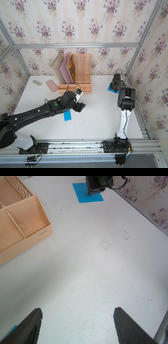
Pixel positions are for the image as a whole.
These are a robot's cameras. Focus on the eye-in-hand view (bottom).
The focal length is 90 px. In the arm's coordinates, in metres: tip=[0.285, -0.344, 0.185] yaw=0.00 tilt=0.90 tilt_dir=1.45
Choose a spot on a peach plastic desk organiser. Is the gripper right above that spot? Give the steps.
Peach plastic desk organiser: pixel (33, 219)
Spot straight below the gripper: (68, 307)
Error right in the picture ~ -0.124 m
Error up in the picture ~ 0.235 m
Picture right, in the arm's axes = (cos(yaw), sin(yaw)) = (cos(0.00), sin(0.00)) = (1.000, 0.000)
Picture up, in the arm's axes = (-sin(yaw), cos(yaw)) = (0.000, 1.000)
Move = error right * picture right + error up * picture up = -0.124 * (1.000, 0.000) + 0.235 * (0.000, 1.000) = (-0.124, 0.235) m
Goal = tip + move = (0.285, -0.344) + (-0.124, 0.235) = (0.161, -0.109) m
Distance to move = sqrt((-0.124)**2 + 0.235**2) = 0.266 m
Lined up (within 0.02 m)? 0.266 >= 0.02, so no
